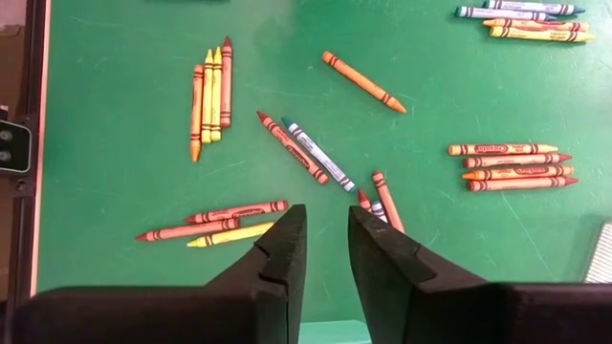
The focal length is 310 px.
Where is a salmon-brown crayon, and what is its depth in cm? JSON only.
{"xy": [290, 144], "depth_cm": 27.7}
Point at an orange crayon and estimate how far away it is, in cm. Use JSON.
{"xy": [354, 75], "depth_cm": 28.6}
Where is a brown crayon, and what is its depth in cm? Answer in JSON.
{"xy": [549, 182], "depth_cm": 26.2}
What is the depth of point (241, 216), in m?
0.270
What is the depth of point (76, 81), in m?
0.305
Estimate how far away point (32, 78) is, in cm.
30.7
